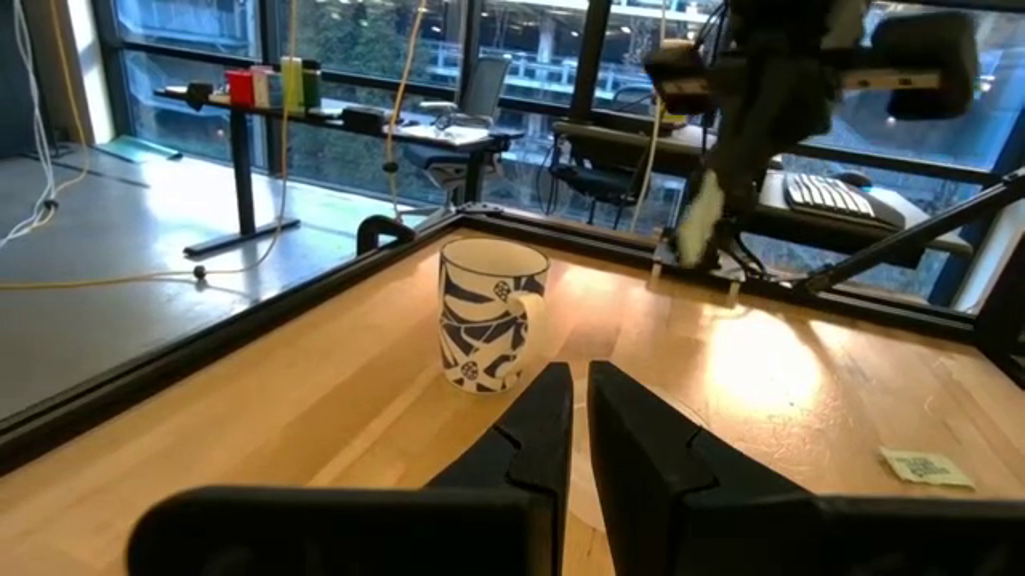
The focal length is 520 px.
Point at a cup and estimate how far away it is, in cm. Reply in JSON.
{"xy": [492, 277], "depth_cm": 36.4}
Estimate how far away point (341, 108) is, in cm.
212.3
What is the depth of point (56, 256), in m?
2.152
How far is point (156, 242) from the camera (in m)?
2.404
